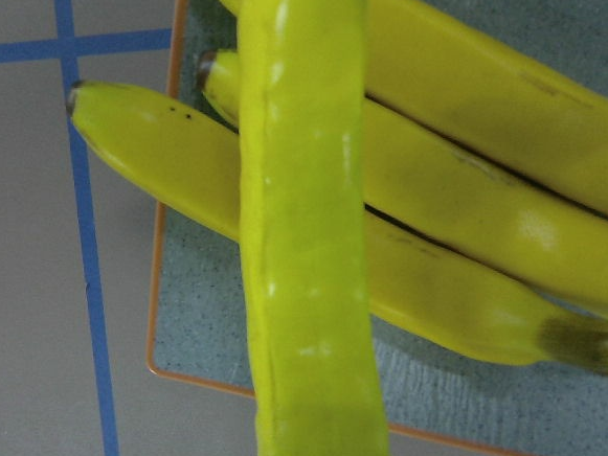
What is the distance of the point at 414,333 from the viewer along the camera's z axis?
0.622 feet

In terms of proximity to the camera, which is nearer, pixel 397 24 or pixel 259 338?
pixel 259 338

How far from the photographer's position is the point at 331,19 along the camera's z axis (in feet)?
0.41

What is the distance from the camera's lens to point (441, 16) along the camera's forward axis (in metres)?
0.17

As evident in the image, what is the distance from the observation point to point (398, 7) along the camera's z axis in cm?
17.2

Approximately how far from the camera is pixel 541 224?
170 mm

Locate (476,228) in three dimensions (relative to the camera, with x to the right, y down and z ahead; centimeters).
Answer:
(6.3, 0.0, 18.0)

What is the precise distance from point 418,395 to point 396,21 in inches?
5.87

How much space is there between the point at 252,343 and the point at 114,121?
8.9 cm

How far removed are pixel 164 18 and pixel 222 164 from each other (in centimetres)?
12.3

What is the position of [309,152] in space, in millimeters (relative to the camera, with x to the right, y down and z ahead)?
(1, -20, 131)

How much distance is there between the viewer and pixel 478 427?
7.98 inches

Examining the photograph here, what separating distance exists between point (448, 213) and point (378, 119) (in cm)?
4.4

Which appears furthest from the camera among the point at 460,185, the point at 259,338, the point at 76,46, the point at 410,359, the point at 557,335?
the point at 76,46

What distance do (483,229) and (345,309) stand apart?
74 millimetres

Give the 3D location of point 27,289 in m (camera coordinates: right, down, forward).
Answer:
(-0.171, 0.038, 0.295)

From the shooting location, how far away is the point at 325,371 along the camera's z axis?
0.421ft

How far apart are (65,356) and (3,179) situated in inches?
4.50

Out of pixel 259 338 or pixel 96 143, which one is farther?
pixel 96 143

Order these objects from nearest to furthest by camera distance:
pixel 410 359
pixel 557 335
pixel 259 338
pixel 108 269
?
pixel 259 338
pixel 557 335
pixel 410 359
pixel 108 269

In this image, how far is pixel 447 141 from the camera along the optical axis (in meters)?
0.18

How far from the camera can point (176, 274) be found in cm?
21.1

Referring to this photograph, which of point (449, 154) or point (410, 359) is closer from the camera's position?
point (449, 154)
